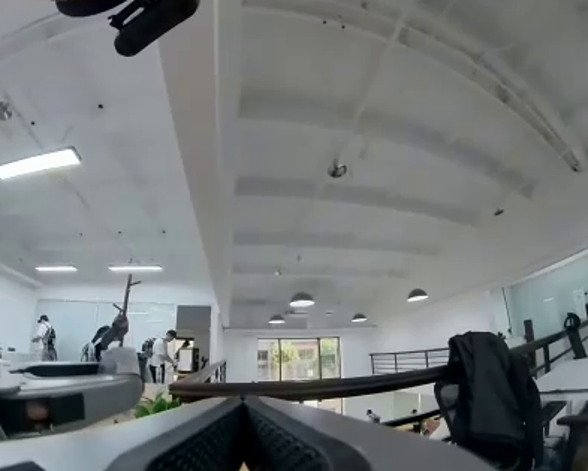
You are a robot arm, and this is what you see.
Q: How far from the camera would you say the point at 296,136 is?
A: Approximately 2.99 m.
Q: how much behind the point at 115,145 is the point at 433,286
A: Approximately 3.86 m.
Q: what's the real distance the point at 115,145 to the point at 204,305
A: Approximately 4.19 m.
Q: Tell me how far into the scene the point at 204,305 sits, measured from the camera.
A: Approximately 5.28 m.
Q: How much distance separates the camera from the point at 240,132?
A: Approximately 2.81 m.
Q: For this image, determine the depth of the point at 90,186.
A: Approximately 2.93 m.
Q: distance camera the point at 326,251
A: Approximately 5.67 m.
